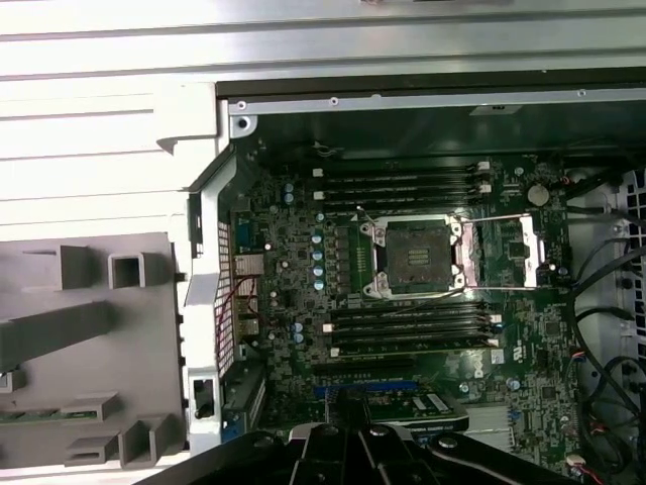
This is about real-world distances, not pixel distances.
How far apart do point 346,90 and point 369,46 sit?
20.4 centimetres

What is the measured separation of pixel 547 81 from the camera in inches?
8.54

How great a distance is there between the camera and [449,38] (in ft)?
1.264

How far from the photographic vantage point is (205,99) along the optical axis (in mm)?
212

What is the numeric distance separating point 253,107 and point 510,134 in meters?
0.195

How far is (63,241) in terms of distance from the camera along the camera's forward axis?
1.226 feet

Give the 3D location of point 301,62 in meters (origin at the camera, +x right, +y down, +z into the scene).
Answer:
(-0.020, -0.179, 0.383)

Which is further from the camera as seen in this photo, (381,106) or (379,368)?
(379,368)

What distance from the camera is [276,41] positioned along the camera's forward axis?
38.3 cm

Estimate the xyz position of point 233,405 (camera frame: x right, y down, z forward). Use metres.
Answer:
(-0.056, 0.100, 0.253)

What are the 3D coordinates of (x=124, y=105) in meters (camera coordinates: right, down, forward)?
(-0.189, -0.137, 0.381)

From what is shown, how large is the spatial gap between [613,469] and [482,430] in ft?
0.393

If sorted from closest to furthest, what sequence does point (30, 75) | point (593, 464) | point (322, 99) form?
point (322, 99) → point (593, 464) → point (30, 75)

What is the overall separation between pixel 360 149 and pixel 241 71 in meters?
0.147

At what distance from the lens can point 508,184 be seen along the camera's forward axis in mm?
369

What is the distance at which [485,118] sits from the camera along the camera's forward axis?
0.248 m

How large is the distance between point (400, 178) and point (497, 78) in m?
0.153

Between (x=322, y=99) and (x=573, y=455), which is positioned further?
(x=573, y=455)

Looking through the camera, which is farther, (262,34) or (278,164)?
(262,34)

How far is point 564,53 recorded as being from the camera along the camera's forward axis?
1.259 feet

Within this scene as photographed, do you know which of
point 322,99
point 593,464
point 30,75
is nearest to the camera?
point 322,99

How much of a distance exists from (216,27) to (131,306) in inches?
10.97

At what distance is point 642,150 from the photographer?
36.2 centimetres
